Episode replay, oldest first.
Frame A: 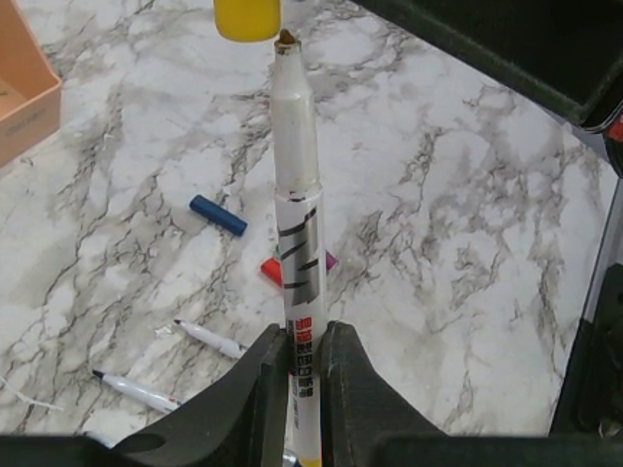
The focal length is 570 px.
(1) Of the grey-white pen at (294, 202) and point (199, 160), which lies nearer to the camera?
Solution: Closer: the grey-white pen at (294, 202)
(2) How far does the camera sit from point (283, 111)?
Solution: About 10.3 cm from the camera.
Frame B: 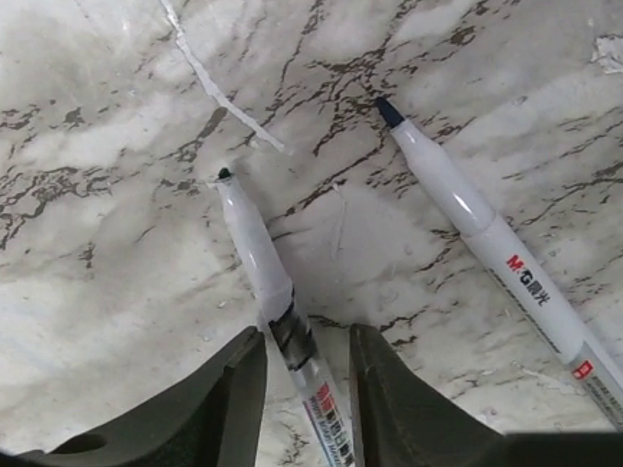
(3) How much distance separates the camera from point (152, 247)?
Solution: Roughly 14.4 cm from the viewpoint.
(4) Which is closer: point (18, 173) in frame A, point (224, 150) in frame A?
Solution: It's point (18, 173) in frame A.
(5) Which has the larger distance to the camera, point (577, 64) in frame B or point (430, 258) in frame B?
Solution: My answer is point (430, 258) in frame B.
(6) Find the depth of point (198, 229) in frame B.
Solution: Around 14.0 cm.
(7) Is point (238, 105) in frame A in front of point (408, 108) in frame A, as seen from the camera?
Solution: Yes.
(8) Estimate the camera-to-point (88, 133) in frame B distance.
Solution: Point (88, 133) in frame B sits about 13.1 cm away.
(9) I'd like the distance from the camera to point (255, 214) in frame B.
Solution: Roughly 13.5 cm.
